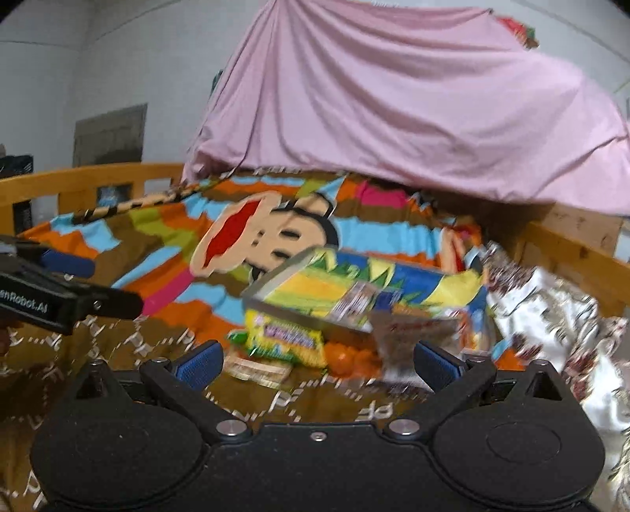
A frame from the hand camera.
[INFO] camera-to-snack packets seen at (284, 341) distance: 31.5 cm
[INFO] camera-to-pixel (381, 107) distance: 74.3 cm
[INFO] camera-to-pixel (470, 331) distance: 36.4 cm
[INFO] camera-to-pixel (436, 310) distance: 44.1 cm
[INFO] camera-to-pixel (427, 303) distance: 48.0 cm
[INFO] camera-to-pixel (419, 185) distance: 73.1 cm
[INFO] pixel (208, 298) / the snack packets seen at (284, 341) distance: 17.5 cm
